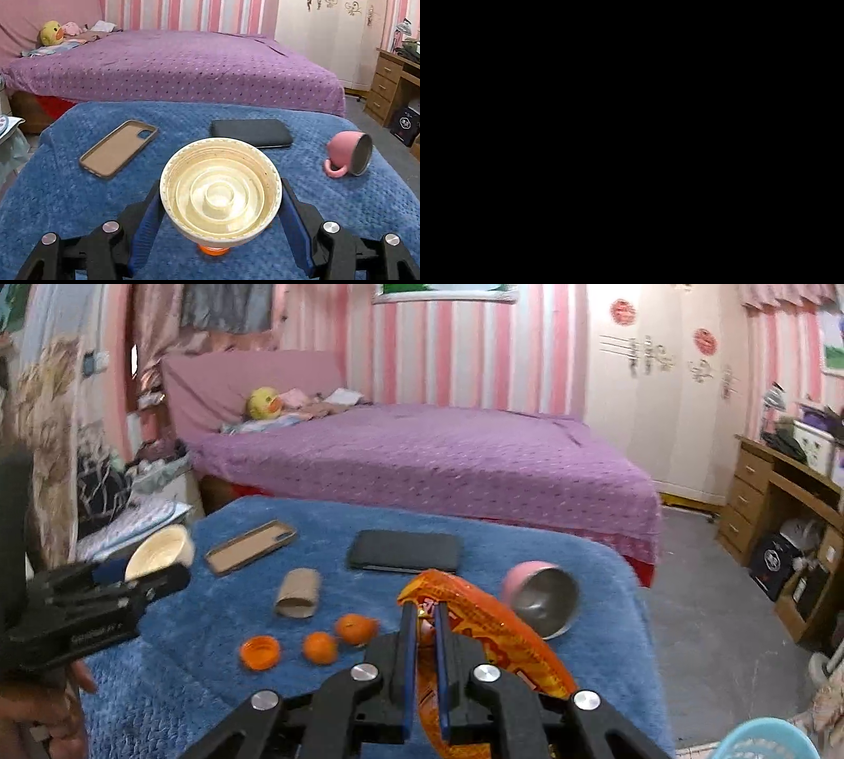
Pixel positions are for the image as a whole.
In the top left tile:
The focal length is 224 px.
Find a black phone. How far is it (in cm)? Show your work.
Location: (251, 133)
Endpoints: (209, 134), (291, 134)
Size in pixels = 291 − 209 = 82 px
True size ≈ 16.2 cm
Distance = focal length × true size / size in pixels = 224 × 16.2 / 82 = 44.3 cm
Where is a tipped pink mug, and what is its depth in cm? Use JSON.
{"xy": [349, 153], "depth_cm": 33.0}
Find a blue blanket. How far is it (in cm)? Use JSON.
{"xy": [85, 203], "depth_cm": 24.6}
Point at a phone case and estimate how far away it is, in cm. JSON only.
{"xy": [119, 148], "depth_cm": 35.4}
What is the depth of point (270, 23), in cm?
236.6
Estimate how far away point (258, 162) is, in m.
0.118
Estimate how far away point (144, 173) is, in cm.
31.8
